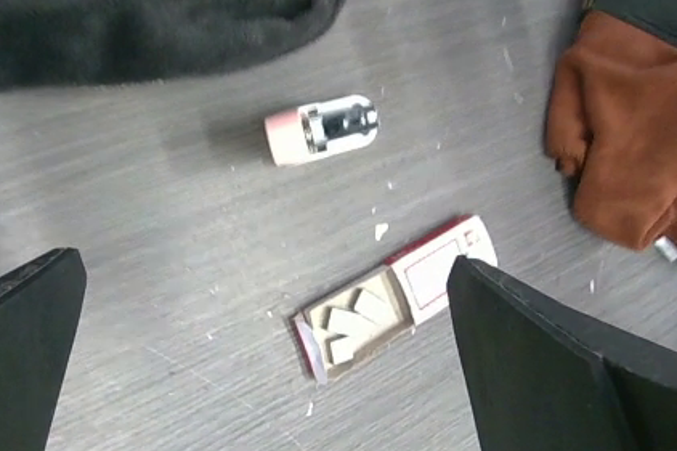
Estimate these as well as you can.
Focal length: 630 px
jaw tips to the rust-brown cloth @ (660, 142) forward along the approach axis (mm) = 201
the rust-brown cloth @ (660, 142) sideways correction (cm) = right 25
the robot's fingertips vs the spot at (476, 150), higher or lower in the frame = lower
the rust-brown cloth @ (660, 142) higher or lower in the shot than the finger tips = higher
